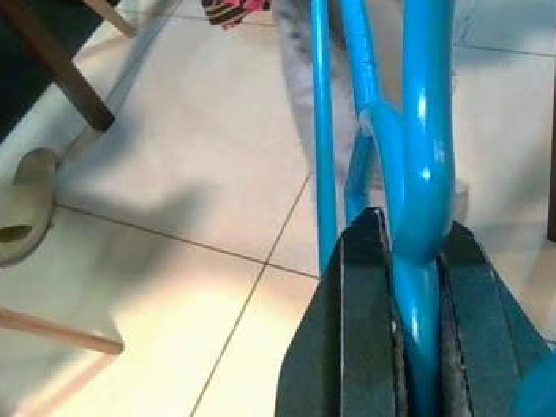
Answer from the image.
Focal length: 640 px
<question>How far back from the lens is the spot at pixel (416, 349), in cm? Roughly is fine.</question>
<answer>About 7 centimetres.</answer>
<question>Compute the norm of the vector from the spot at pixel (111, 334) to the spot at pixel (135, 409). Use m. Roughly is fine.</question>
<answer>Best guess: 0.14 metres.</answer>
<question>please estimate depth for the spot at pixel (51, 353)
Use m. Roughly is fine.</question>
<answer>It's about 1.08 metres away.</answer>
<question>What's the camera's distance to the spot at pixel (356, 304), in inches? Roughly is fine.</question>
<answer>Estimated at 3 inches.</answer>
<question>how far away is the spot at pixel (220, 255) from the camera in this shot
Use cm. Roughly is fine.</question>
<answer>Maybe 111 centimetres.</answer>
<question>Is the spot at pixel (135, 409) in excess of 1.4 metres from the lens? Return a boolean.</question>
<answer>false</answer>
